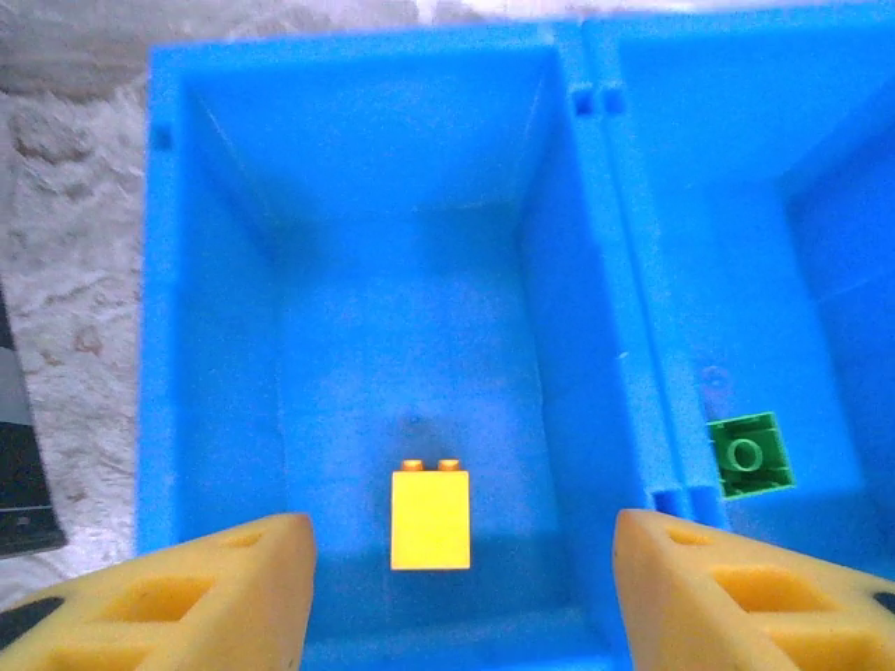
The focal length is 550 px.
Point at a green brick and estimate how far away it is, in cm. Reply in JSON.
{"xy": [750, 450], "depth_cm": 23.0}
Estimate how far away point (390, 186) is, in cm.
26.7
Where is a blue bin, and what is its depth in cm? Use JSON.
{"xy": [523, 250], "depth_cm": 27.8}
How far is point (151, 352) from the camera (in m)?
0.160
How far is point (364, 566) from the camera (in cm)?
24.7
